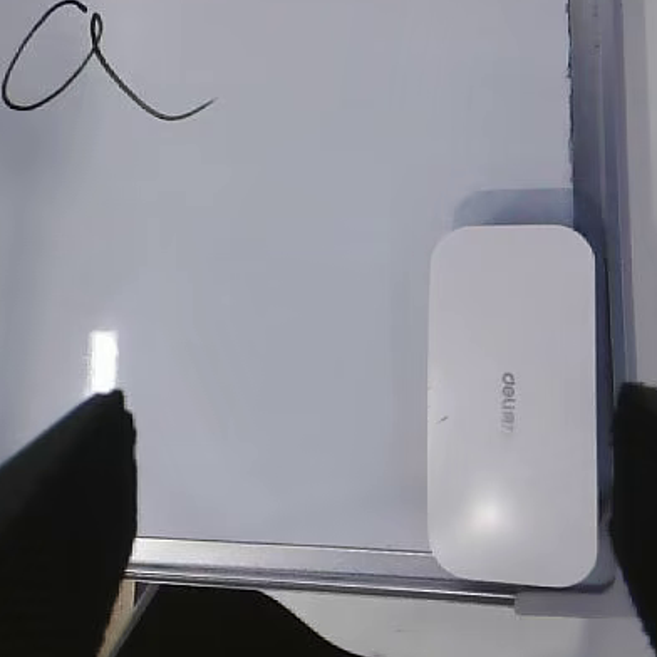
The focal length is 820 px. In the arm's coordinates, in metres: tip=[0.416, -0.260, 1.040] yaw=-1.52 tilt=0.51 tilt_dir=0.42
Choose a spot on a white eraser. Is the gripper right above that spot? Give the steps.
White eraser: at (512, 401)
Going straight down, the gripper lands at: (461, 358)
Error right in the picture: about 0.018 m
Error up in the picture: about -0.016 m
Picture right, in the arm's axes = (cos(yaw), sin(yaw)) = (cos(-1.52), sin(-1.52)) = (0.051, -0.999)
Picture up, in the arm's axes = (-sin(yaw), cos(yaw)) = (0.999, 0.051)
Move = error right * picture right + error up * picture up = 0.018 * (0.051, -0.999) + (-0.016) * (0.999, 0.051) = (-0.015, -0.019) m
Goal = tip + move = (0.416, -0.260) + (-0.015, -0.019) = (0.401, -0.279) m
Length of the move = sqrt((-0.015)^2 + (-0.019)^2) = 0.024 m
Lined up (within 0.02 m)? 0.024 >= 0.02, so no
